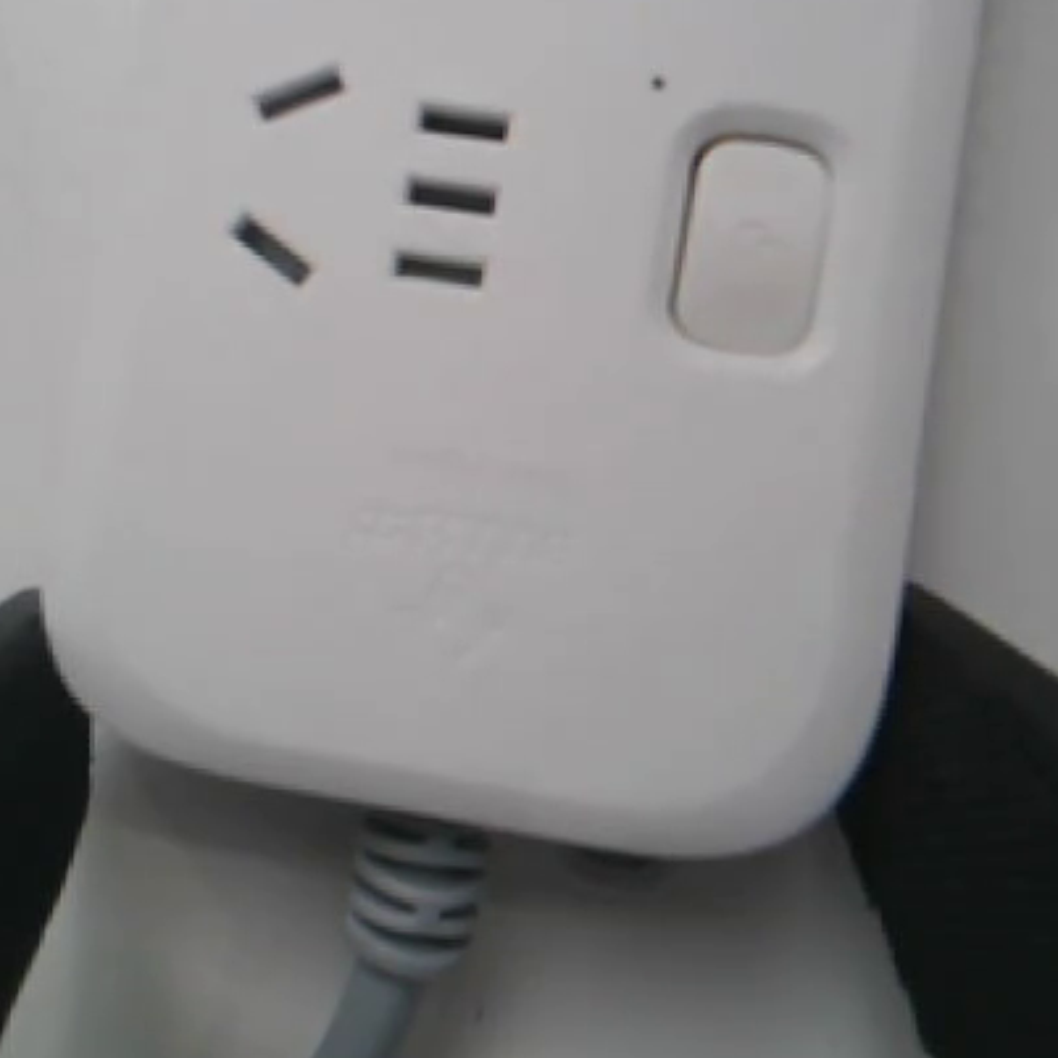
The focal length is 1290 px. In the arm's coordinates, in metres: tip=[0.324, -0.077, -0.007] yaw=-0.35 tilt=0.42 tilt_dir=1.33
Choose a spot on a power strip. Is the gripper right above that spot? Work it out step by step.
Power strip: at (488, 475)
Spot straight below the gripper: (474, 731)
Error right in the picture ≈ 0.002 m
Error up in the picture ≈ 0.024 m
Picture right, in the arm's axes = (cos(yaw), sin(yaw)) = (cos(-0.35), sin(-0.35)) = (0.939, -0.343)
Picture up, in the arm's axes = (-sin(yaw), cos(yaw)) = (0.343, 0.939)
Move = error right * picture right + error up * picture up = 0.002 * (0.939, -0.343) + 0.024 * (0.343, 0.939) = (0.010, 0.022) m
Goal = tip + move = (0.324, -0.077) + (0.010, 0.022) = (0.334, -0.055) m
Distance to move = sqrt(0.010^2 + 0.022^2) = 0.024 m
Lined up (within 0.02 m)? 0.024 >= 0.02, so no
